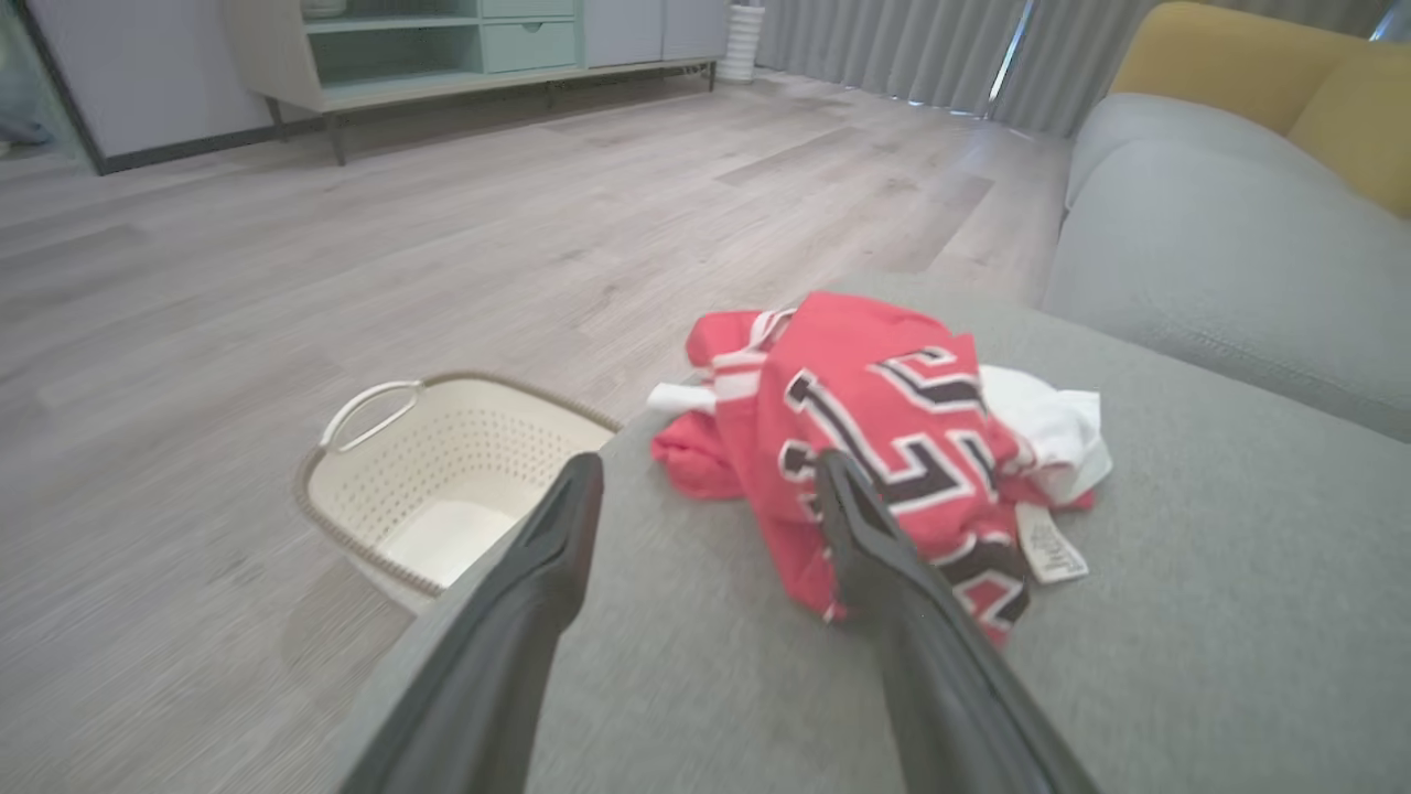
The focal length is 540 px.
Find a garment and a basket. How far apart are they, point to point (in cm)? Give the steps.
Garment: pixel (850, 376), depth ~ 16.9 cm
Basket: pixel (413, 492), depth ~ 62.3 cm
Offset in the image plane ~ 39.9 cm
Depth offset = 62.3 - 16.9 = 45.4 cm
Total distance = sqrt(offset in the image plane**2 + depth offset**2) = sqrt(39.9**2 + 45.4**2) = 60.4 cm
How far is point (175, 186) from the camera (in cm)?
128.9
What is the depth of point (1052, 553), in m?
0.205
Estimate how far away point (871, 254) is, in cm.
136.5
